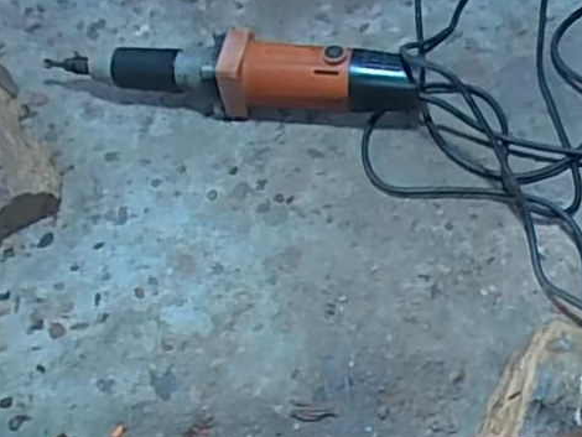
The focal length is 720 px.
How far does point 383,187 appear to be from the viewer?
2.253 feet

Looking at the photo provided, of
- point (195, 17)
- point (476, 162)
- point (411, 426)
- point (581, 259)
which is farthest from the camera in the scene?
point (195, 17)

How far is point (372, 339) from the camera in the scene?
0.60 meters

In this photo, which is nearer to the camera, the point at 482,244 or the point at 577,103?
the point at 482,244

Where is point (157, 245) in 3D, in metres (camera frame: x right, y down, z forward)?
(-0.124, 0.026, 0.689)

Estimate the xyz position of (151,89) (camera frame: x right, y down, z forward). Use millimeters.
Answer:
(-144, -134, 781)

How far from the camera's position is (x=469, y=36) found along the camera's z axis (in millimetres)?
792

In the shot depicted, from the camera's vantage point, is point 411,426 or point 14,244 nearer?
point 411,426

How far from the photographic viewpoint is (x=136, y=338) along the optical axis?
637 millimetres

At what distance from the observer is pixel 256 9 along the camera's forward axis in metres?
0.85

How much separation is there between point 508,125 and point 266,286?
29.0cm

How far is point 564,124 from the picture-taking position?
28.24 inches

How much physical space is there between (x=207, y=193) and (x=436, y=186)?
22.1 cm

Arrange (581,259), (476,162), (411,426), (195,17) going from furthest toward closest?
(195,17) > (476,162) > (581,259) > (411,426)

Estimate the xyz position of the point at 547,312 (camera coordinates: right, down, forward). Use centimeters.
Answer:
(22.3, 8.1, 60.7)

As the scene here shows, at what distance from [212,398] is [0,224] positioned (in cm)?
27.0

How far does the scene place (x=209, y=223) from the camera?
0.69 meters

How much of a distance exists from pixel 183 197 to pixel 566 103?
1.315 ft

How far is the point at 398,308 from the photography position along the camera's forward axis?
2.022 feet

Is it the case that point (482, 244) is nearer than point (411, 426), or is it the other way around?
point (411, 426)

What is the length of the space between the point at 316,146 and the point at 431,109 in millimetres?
120

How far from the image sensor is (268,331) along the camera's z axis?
24.53 inches

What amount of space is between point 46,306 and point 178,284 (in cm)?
12.1
